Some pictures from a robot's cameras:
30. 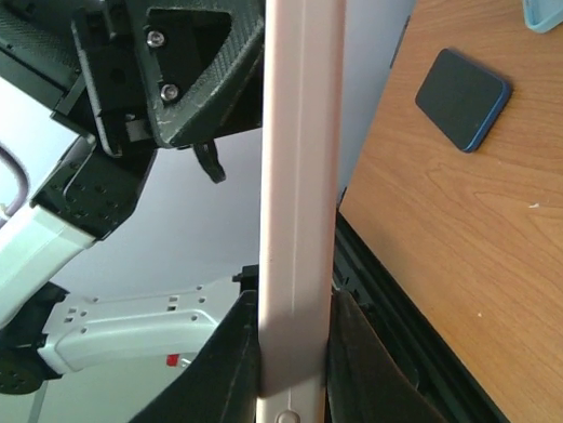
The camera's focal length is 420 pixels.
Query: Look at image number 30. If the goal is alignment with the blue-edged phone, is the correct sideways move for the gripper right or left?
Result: right
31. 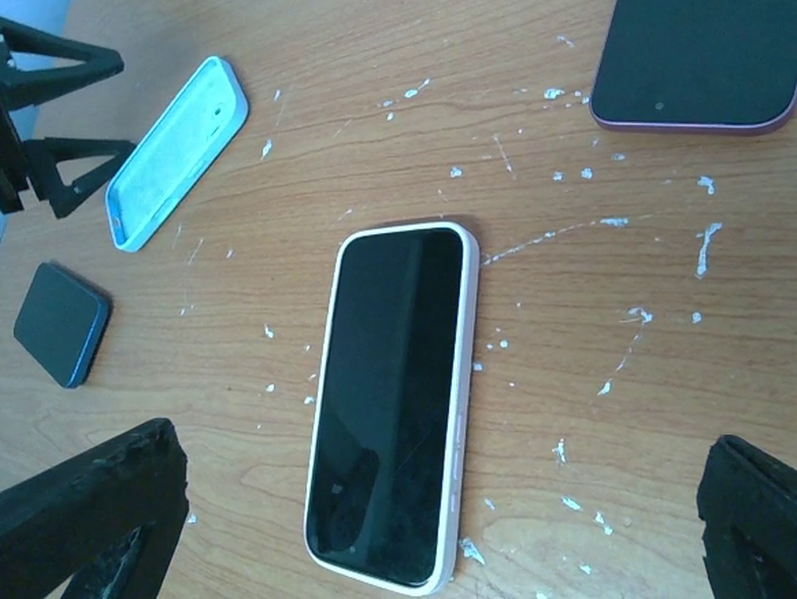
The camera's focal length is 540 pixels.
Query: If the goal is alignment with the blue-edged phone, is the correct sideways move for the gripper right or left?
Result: left
